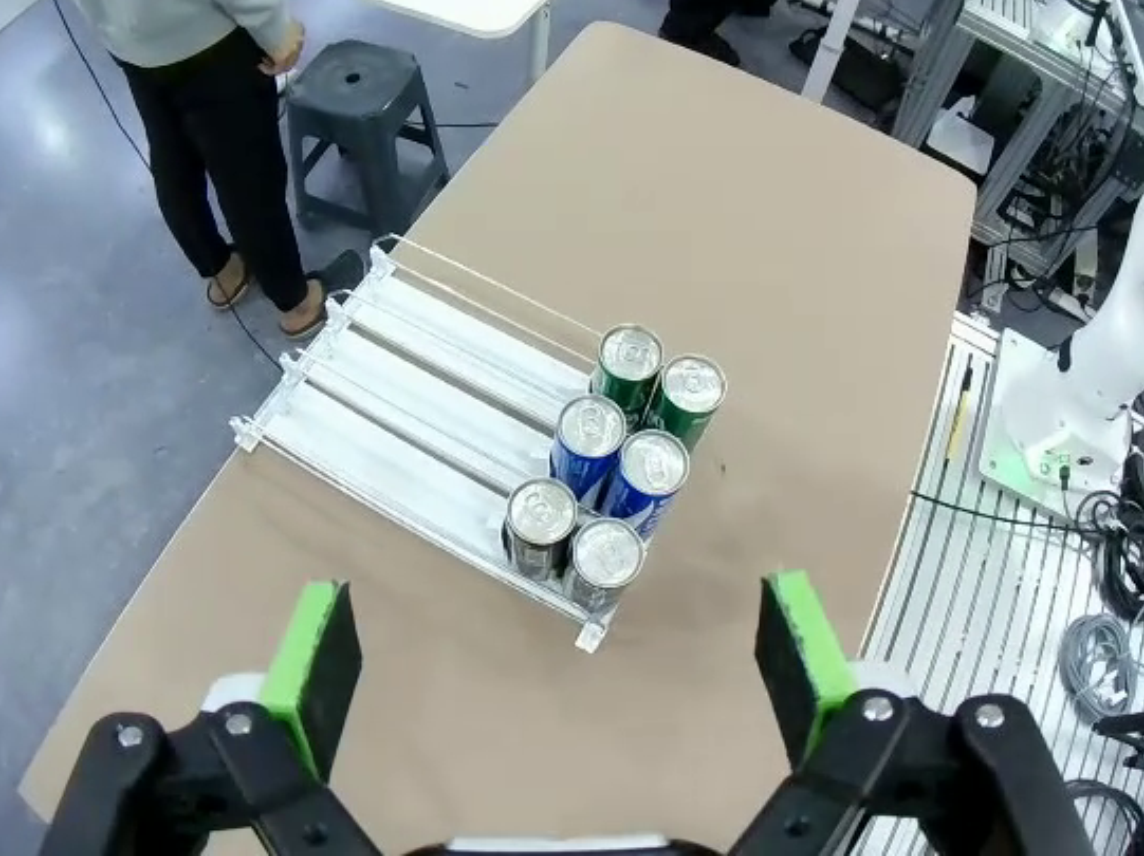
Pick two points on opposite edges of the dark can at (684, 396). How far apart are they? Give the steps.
True size ≈ 4.7 cm
Edges: (660, 383), (713, 413)
Apparent size = √((713 − 660)² + (413 − 383)²) = 61 px
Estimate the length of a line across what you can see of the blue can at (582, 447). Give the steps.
True size ≈ 4.8 cm
Edges: (554, 438), (616, 459)
Apparent size = √((616 − 554)² + (459 − 438)²) = 65 px
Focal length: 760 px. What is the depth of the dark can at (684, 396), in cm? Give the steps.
Depth = focal length × true size ÷ apparent size = 760 × 4.7 ÷ 61 = 58.6 cm
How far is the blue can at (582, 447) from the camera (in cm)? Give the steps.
Depth = focal length × true size ÷ apparent size = 760 × 4.8 ÷ 65 = 56.1 cm
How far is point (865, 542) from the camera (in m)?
0.68
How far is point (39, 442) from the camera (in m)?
1.56
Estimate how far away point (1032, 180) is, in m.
1.86
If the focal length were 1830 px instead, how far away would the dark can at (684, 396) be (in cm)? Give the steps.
Depth = focal length × true size ÷ apparent size = 1830 × 4.7 ÷ 61 = 141.0 cm
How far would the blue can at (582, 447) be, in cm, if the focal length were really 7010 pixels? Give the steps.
Depth = focal length × true size ÷ apparent size = 7010 × 4.8 ÷ 65 = 517.7 cm
